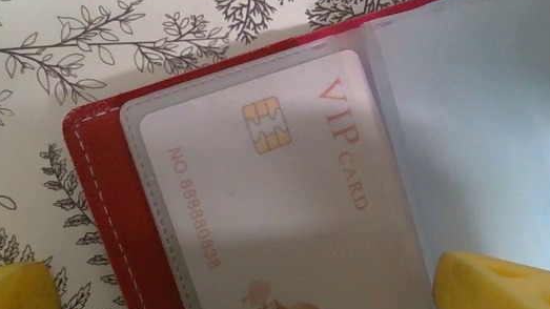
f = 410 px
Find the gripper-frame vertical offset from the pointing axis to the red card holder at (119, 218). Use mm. 14 millimetres up
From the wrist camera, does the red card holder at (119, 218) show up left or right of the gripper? left
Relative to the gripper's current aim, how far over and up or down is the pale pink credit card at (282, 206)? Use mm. 9 millimetres right, 16 millimetres up
